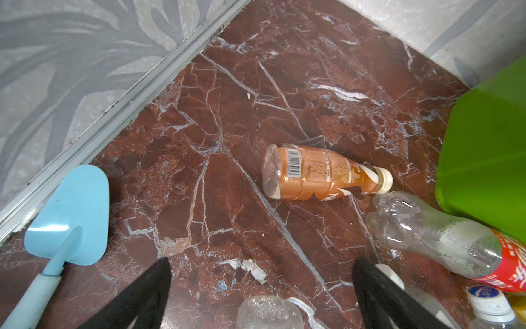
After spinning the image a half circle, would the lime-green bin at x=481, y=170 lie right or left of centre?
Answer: left
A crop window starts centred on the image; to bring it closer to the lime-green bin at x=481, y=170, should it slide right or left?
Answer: right
